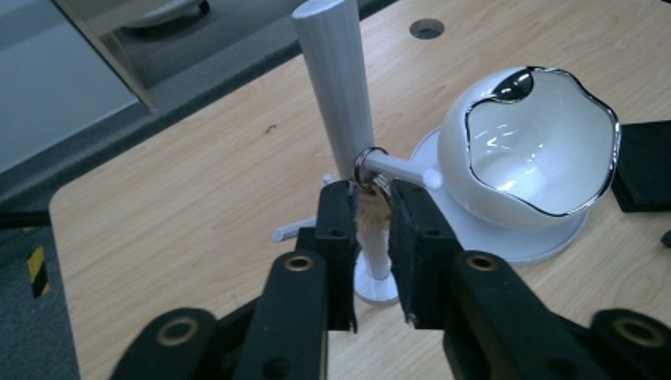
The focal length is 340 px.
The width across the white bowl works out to 14 centimeters.
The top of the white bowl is 12 centimeters above the tabletop.
